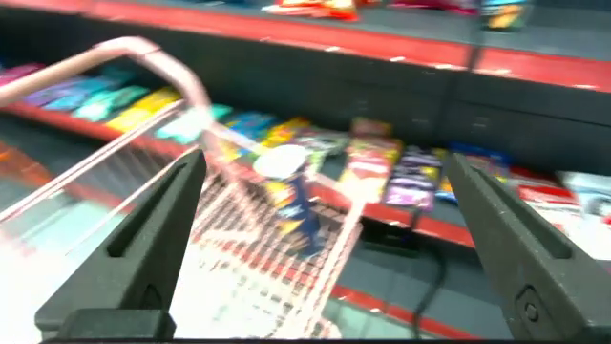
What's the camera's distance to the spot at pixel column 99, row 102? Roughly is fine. 112cm
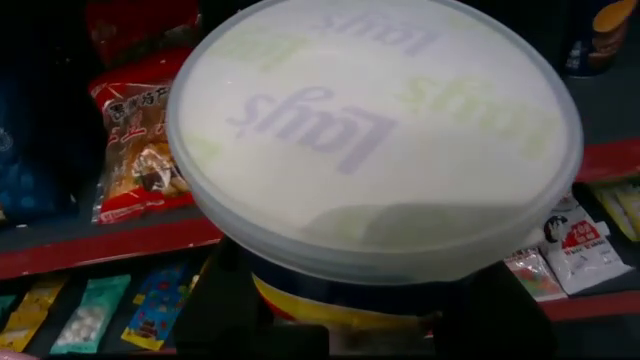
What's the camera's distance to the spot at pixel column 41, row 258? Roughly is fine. 46cm
